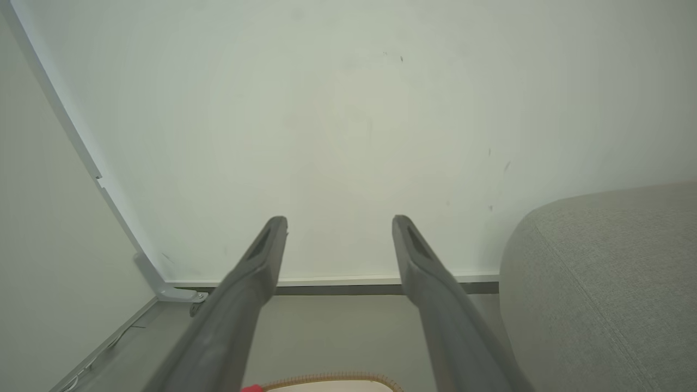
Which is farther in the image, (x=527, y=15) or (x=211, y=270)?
(x=211, y=270)

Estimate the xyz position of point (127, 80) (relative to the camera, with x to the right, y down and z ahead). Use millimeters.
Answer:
(-551, -340, 646)

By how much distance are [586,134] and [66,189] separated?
122.6 cm

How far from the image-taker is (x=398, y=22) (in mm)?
471

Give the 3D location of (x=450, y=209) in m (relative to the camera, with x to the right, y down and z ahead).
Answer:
(0.231, -0.016, 0.607)

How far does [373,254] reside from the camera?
0.715m

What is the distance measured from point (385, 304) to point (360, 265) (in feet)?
0.420

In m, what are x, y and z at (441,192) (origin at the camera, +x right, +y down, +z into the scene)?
(0.207, -0.054, 0.594)

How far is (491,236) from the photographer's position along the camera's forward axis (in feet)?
2.007

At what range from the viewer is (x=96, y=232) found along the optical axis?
2.483 feet

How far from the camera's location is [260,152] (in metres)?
0.658

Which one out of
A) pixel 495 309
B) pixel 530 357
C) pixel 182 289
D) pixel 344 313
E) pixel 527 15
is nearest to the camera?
pixel 530 357

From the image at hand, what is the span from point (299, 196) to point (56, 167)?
0.653m

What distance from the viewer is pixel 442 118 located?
0.526 meters

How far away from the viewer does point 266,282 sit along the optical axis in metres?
0.087

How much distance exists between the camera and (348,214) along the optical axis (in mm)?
679

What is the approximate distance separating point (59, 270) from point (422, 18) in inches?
41.21

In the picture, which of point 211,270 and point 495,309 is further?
point 211,270

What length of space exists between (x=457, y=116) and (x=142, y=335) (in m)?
1.122

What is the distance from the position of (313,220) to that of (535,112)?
1.745ft

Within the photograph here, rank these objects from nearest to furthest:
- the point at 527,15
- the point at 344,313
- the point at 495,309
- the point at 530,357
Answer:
the point at 530,357 < the point at 527,15 < the point at 495,309 < the point at 344,313

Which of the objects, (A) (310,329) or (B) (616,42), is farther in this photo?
(A) (310,329)

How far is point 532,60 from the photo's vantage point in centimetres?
44.7
